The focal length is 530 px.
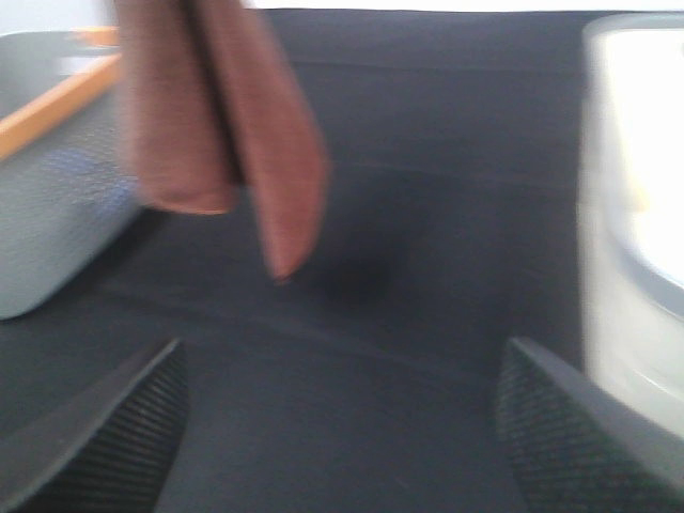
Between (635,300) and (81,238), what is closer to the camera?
(635,300)

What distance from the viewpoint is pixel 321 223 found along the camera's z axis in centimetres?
61.6

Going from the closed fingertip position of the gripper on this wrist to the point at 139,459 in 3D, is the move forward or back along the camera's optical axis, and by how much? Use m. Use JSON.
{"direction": "back", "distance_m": 0.036}

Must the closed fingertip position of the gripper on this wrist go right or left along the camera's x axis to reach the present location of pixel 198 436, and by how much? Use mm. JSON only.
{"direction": "left", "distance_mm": 117}

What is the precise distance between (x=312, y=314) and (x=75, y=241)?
280 mm

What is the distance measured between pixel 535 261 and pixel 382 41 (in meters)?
0.59

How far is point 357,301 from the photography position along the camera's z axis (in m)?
0.52

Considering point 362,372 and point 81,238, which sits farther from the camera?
point 81,238

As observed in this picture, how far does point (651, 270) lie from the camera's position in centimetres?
24.7

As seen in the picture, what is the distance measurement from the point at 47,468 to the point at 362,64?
2.967ft

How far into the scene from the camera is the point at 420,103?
0.79 m

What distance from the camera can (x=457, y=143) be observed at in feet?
2.30

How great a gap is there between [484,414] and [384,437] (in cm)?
8.1

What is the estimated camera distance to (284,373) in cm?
47.1

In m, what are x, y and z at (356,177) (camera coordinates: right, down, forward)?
(0.018, -0.076, 0.673)

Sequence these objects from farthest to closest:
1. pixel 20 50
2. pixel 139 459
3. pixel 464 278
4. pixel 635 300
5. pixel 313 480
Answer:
pixel 20 50 > pixel 464 278 > pixel 313 480 > pixel 635 300 > pixel 139 459

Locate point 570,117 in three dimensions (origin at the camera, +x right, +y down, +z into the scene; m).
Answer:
(0.298, -0.159, 0.706)

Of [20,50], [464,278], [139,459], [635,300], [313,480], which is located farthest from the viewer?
[20,50]

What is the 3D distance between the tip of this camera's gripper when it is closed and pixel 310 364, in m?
0.36

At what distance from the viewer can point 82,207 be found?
0.59m

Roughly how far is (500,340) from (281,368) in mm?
194

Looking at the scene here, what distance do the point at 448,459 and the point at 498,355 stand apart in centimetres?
10.3

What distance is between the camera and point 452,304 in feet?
1.66

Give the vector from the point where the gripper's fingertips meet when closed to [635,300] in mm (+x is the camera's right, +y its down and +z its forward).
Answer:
(149, 1, 155)

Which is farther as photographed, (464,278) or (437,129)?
(437,129)

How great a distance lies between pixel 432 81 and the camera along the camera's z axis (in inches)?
32.76

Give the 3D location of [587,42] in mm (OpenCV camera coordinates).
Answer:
(388, -311, 857)
